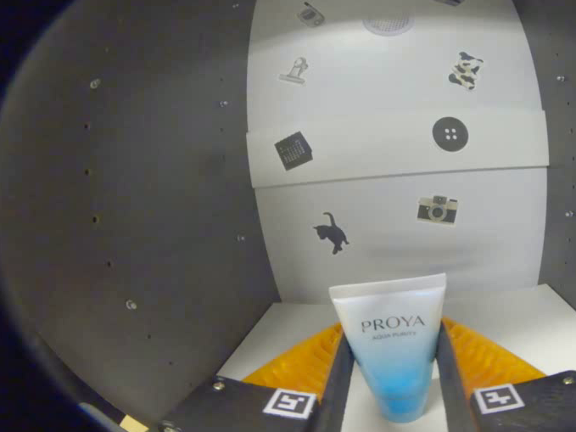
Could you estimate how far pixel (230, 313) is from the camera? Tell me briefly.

The camera is separated from pixel (230, 313) by 257mm.

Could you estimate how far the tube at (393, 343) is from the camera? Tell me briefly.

The camera is separated from the tube at (393, 343) by 104mm.

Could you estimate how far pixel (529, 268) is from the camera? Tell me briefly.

The camera is separated from pixel (529, 268) by 228mm.

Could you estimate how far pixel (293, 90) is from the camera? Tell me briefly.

The camera is separated from pixel (293, 90) by 296mm.

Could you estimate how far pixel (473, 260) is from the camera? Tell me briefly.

The camera is separated from pixel (473, 260) by 252mm.

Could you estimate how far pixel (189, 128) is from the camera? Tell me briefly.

The camera is separated from pixel (189, 128) by 229mm.

